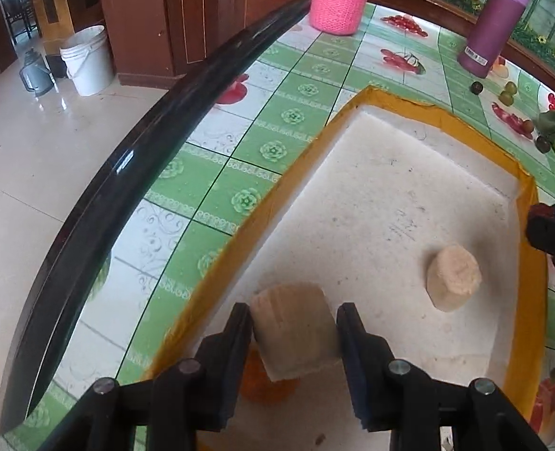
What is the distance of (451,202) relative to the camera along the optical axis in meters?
0.21

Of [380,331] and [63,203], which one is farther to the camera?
[63,203]

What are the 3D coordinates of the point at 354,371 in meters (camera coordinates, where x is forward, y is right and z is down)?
(0.081, 0.024, 0.046)

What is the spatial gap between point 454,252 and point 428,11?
1.18 metres

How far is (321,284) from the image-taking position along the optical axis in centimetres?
17.2

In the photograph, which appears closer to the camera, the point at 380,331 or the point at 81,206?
the point at 380,331

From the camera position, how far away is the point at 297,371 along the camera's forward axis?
0.308 ft

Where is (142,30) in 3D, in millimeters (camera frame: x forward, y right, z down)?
(1073, -666, -946)

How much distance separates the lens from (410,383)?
0.07 metres

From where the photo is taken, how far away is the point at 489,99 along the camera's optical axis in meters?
0.33

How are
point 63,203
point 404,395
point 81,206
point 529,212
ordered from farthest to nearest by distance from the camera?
point 63,203
point 81,206
point 529,212
point 404,395

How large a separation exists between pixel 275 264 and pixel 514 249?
0.20m

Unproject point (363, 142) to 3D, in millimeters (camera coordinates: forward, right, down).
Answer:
(235, 73, -71)

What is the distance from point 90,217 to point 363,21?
0.51 metres

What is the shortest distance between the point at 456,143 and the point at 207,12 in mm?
1345

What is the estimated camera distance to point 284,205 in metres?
0.18

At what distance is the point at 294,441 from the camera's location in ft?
0.41

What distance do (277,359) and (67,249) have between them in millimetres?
162

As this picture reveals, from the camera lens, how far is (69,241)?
0.541 feet

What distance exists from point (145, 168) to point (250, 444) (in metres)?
0.19

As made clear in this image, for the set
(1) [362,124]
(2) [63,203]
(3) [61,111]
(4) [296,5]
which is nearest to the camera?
(1) [362,124]

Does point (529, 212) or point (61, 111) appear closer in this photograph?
point (529, 212)

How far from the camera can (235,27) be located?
114.7cm
